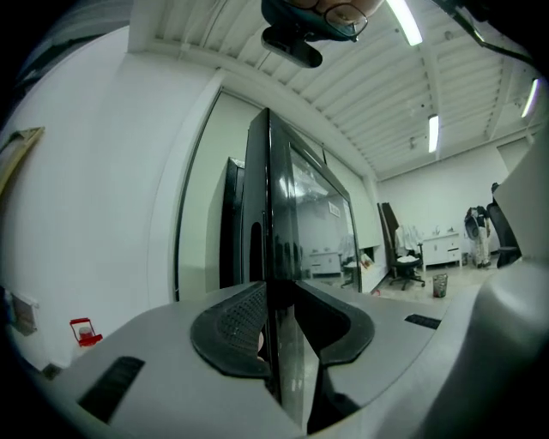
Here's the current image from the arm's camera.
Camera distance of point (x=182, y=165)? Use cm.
The distance between the lens and point (x=182, y=165) is 69.4 cm.
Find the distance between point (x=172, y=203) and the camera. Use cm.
Point (x=172, y=203) has a depth from the camera of 55.8 cm.
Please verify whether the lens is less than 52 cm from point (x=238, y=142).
No
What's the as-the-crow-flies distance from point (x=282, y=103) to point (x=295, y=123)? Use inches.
A string stretched from point (x=282, y=103) to point (x=295, y=123) would measure 15.3 in.
